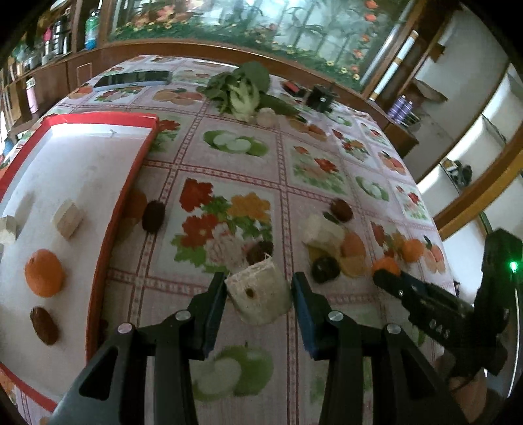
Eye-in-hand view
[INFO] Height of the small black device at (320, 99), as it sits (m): 0.058
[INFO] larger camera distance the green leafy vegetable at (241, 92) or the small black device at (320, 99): small black device
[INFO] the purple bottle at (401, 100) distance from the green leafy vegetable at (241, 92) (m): 1.403
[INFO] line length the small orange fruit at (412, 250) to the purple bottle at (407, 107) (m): 1.382
